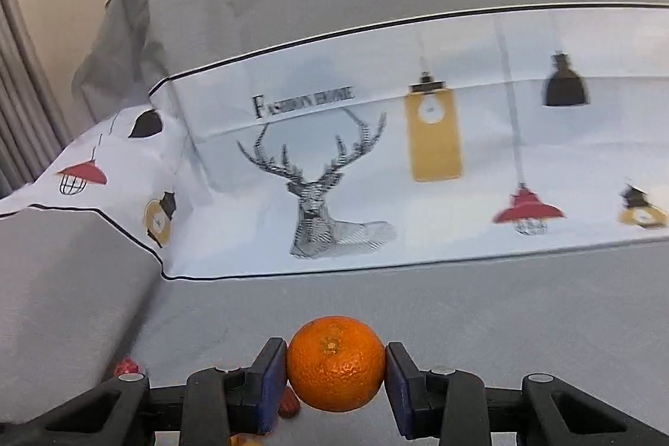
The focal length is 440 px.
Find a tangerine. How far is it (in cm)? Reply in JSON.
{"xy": [335, 353], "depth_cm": 12.6}
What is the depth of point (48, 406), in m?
0.317
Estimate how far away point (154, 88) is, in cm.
58.7
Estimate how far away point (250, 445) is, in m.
0.307
